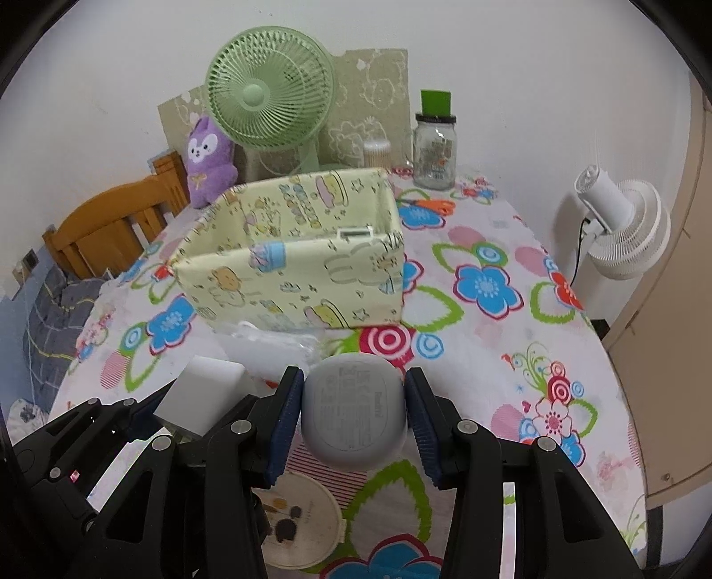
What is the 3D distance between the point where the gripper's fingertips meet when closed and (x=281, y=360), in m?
0.084

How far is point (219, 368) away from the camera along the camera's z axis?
0.129 m

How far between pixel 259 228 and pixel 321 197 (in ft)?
0.308

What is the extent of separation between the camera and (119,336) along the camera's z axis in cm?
27.8

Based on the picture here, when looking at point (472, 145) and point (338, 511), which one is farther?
point (472, 145)

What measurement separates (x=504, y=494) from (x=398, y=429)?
125mm

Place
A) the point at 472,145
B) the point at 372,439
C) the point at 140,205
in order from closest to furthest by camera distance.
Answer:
the point at 372,439, the point at 472,145, the point at 140,205

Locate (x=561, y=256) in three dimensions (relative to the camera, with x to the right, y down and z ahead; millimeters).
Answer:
(678, -158, 697)

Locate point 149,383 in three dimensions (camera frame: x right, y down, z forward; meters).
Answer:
(-0.220, 0.084, 0.226)

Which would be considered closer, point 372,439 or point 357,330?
point 372,439

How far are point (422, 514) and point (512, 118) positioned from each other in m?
0.717

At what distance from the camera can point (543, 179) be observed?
535 millimetres

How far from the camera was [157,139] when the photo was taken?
18.83 inches

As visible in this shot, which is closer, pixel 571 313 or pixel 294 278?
pixel 294 278

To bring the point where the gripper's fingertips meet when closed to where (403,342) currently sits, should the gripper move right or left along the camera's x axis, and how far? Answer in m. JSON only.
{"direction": "right", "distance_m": 0.043}

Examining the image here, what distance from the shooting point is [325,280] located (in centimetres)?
20.7

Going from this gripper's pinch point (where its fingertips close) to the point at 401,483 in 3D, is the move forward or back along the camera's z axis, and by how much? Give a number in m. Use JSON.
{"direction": "forward", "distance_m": 0.028}

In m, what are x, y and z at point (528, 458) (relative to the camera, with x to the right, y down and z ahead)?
(0.054, 0.048, 0.063)

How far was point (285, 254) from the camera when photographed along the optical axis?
18.7 centimetres

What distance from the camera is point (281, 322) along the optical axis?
0.799 feet

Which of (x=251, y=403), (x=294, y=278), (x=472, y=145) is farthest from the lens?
(x=472, y=145)

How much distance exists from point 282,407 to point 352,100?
1.955ft

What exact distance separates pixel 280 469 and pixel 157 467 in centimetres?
3.9

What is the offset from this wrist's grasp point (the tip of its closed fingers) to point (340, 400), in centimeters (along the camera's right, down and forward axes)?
(-0.7, 0.2, -2.3)

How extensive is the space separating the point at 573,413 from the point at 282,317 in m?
0.273

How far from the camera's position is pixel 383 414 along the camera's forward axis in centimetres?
10.1

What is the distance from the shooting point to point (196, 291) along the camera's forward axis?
208 mm
